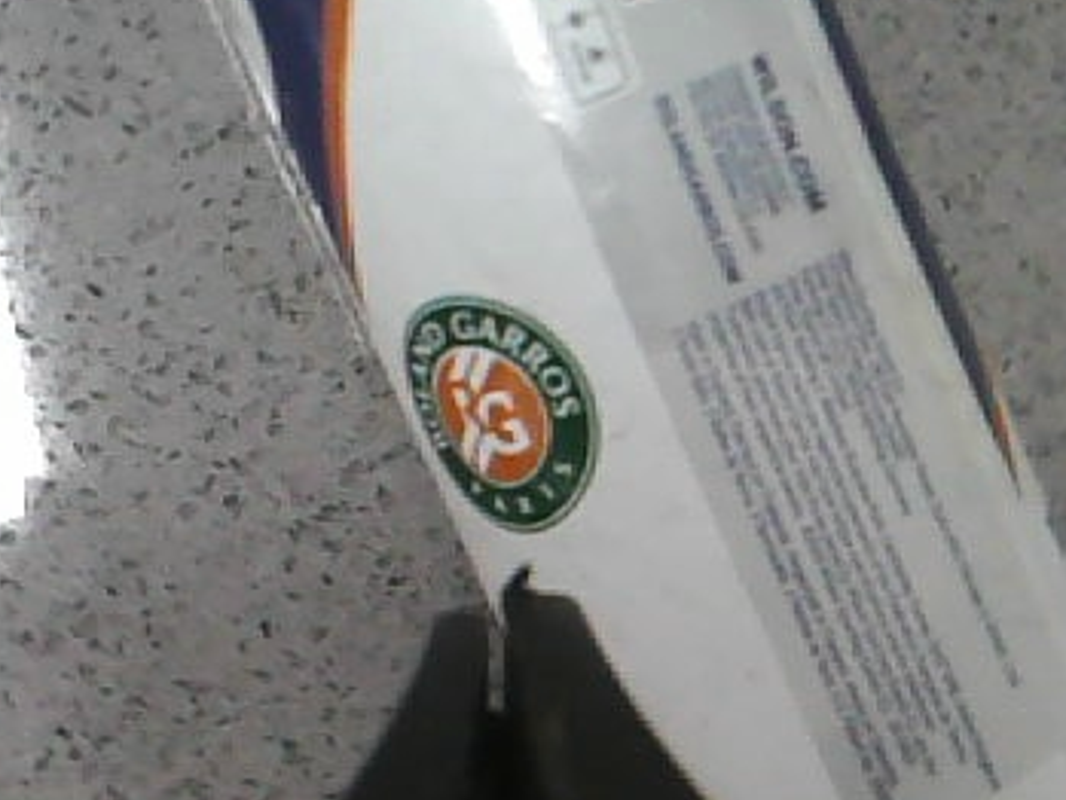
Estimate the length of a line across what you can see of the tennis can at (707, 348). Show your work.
Actual span ≈ 5.1 cm
Edge pixels: (428, 467), (932, 254)
Apparent span = √((932 − 428)² + (467 − 254)²) = 547 px
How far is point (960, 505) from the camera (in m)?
0.14
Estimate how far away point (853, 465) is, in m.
0.13
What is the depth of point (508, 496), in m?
0.14
